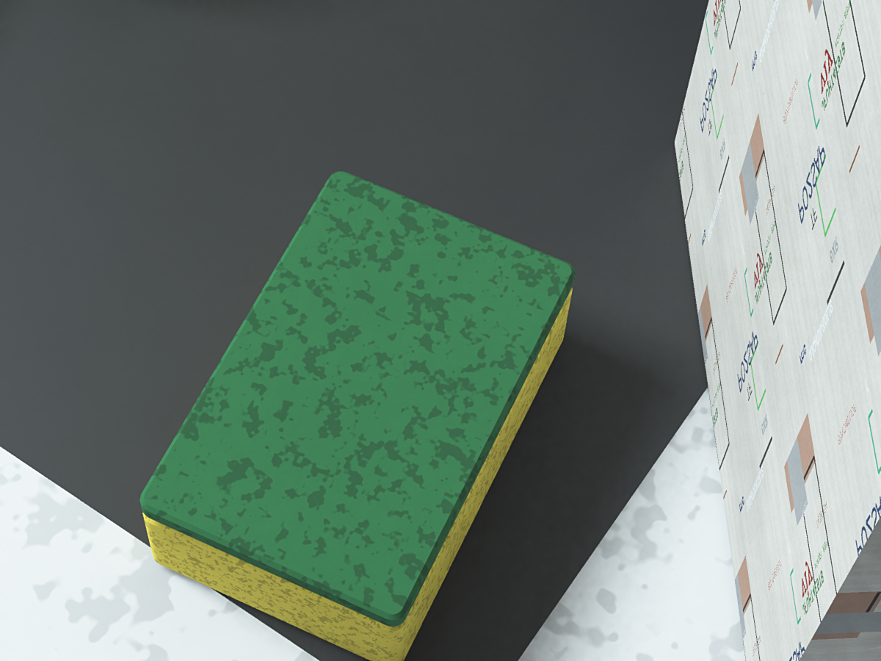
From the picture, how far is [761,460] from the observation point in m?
0.449

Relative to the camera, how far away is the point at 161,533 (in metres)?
0.460

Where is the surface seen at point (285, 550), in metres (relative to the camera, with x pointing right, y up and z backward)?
(-0.035, -0.050, -0.447)

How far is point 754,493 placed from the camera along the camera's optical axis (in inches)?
18.02

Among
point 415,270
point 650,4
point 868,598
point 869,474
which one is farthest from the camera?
point 650,4

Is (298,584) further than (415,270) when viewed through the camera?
No

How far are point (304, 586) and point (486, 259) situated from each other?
0.095 m

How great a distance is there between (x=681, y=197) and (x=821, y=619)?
0.169m

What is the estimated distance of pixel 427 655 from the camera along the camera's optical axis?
0.472 meters

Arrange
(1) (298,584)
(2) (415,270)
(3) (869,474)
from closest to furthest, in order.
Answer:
(3) (869,474) → (1) (298,584) → (2) (415,270)

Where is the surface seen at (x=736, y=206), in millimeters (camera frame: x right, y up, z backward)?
(70, 29, -468)

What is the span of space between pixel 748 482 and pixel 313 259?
0.118m

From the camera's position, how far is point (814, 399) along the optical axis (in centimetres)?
39.8

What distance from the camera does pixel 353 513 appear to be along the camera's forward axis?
0.452 metres

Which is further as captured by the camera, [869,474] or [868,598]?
[868,598]

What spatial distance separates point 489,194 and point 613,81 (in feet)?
0.171

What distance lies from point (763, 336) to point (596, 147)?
0.387 ft

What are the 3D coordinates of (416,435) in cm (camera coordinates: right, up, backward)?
(-0.6, -2.4, -46.2)

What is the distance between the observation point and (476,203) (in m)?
0.535

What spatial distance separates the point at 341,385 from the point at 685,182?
0.399ft

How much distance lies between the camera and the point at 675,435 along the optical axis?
1.651 feet

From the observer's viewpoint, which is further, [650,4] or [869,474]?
[650,4]

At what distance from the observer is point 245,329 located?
47.4cm
